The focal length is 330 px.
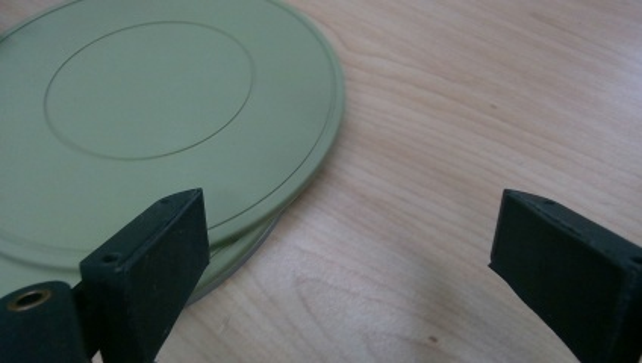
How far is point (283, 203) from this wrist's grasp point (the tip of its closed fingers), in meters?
0.023

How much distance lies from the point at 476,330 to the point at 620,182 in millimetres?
100

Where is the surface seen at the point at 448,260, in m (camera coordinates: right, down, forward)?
(0.047, 0.030, 0.121)

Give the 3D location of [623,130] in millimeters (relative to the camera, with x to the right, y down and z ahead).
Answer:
(148, -25, 160)

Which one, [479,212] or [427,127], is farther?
[427,127]

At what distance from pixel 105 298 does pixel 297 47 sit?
0.435 ft

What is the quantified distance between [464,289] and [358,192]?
5.2 centimetres

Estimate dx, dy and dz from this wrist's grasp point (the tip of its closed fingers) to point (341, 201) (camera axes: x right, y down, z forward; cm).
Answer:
(0.0, 0.2, 1.9)

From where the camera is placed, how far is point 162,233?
0.221 ft

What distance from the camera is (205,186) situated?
10.4 cm

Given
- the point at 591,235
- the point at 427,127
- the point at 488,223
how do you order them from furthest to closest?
the point at 427,127 → the point at 488,223 → the point at 591,235

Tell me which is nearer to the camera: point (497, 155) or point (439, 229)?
point (439, 229)

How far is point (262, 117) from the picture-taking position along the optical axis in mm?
136

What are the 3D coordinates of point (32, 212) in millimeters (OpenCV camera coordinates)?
(-84, 9, 95)

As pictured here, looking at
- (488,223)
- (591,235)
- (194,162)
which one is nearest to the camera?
(591,235)

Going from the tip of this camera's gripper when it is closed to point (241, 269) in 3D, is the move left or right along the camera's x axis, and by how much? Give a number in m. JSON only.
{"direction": "left", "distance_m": 0.037}

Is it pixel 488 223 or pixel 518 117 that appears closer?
pixel 488 223

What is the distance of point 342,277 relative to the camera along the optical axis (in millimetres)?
116

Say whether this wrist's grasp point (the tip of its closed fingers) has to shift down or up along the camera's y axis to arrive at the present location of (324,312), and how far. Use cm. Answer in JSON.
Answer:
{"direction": "down", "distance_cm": 3.7}

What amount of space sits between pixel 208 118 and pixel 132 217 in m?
0.048

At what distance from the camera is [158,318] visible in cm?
6.5

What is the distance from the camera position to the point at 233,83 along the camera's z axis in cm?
13.7

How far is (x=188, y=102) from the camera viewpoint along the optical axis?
12.7cm

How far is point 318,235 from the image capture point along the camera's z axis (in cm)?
12.4

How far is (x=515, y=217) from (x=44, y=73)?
17.3cm

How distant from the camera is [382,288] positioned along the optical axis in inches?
4.52

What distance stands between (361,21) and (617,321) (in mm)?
184
